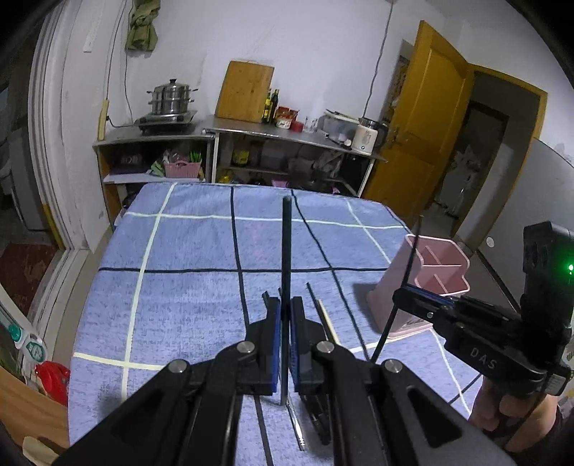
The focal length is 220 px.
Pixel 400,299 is 155 millimeters above the work surface.
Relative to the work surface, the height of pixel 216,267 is 0 millimeters.
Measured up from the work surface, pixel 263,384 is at 191 millimeters.
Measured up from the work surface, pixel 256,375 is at 190 millimeters.
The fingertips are 162 millimeters off the work surface.
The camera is 271 millimeters above the work surface.
